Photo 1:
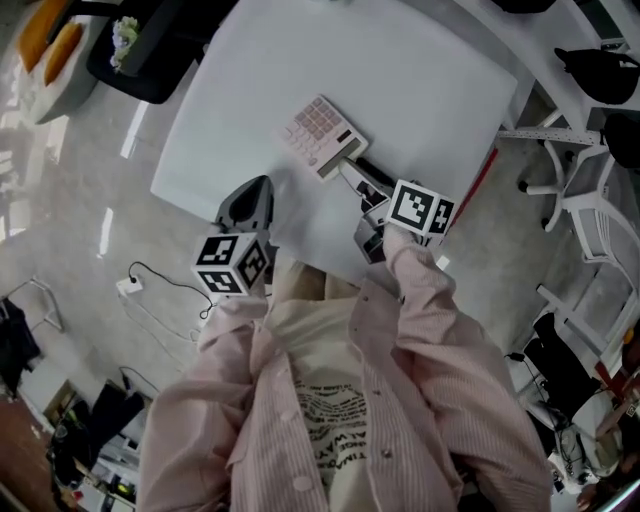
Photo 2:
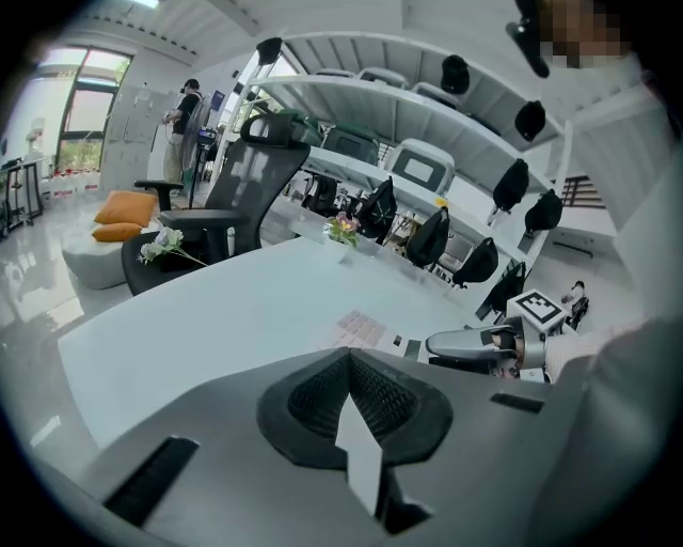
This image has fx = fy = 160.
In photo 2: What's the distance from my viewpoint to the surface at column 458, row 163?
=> about 85.0 cm
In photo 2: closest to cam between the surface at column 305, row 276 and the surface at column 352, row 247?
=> the surface at column 305, row 276
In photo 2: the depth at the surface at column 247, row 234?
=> about 60.1 cm
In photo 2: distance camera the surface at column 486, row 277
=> about 55.8 cm
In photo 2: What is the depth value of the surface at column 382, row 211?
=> about 61.6 cm
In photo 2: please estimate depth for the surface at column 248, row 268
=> about 28.3 cm
